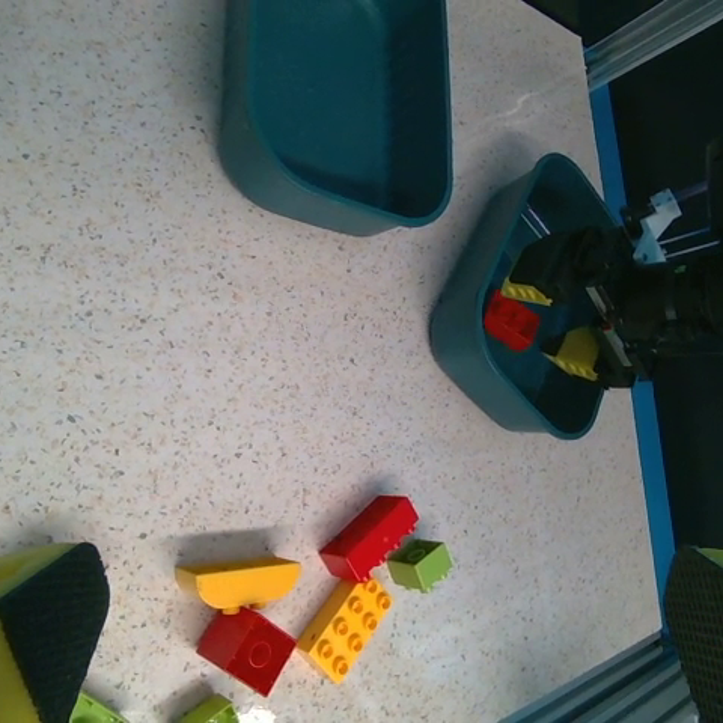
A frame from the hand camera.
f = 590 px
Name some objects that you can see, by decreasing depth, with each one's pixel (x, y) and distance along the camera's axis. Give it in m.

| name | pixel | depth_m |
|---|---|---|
| teal plastic bin | [524, 392] | 0.542 |
| yellow toy block | [577, 354] | 0.481 |
| yellow toy block | [520, 292] | 0.452 |
| teal plastic bin | [336, 113] | 0.450 |
| green toy block | [419, 565] | 0.397 |
| red toy block | [381, 527] | 0.384 |
| yellow toy block | [335, 639] | 0.362 |
| yellow toy block | [226, 588] | 0.313 |
| red toy block | [244, 645] | 0.305 |

